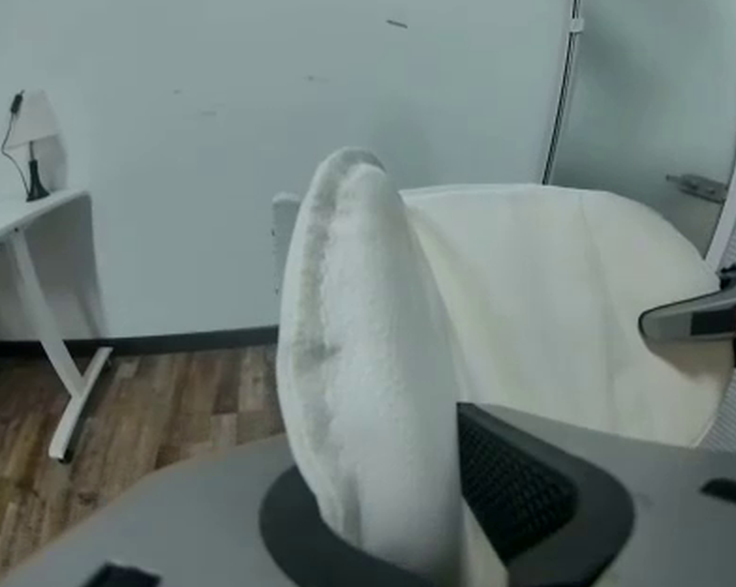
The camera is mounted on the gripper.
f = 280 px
1. Which is the more distant of the spot at pixel (x=224, y=55) and the spot at pixel (x=556, y=165)? Use a full sentence.
Between the spot at pixel (x=556, y=165) and the spot at pixel (x=224, y=55), the one that lies farther from the camera is the spot at pixel (x=556, y=165).
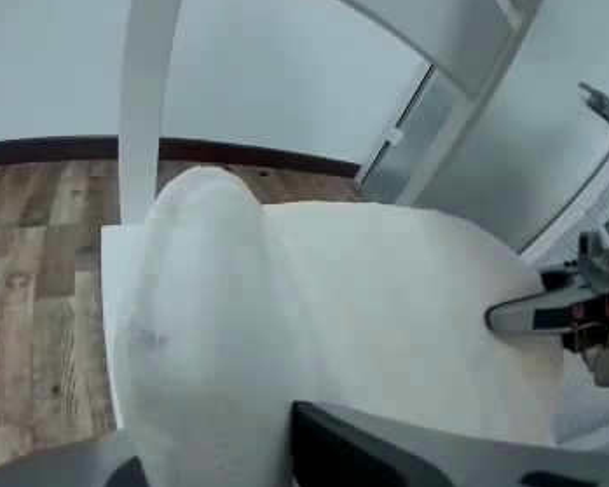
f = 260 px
2. Which is the more distant of the spot at pixel (x=403, y=96) and the spot at pixel (x=334, y=68)? Use a full sentence.
Between the spot at pixel (x=334, y=68) and the spot at pixel (x=403, y=96), the one that lies farther from the camera is the spot at pixel (x=403, y=96).
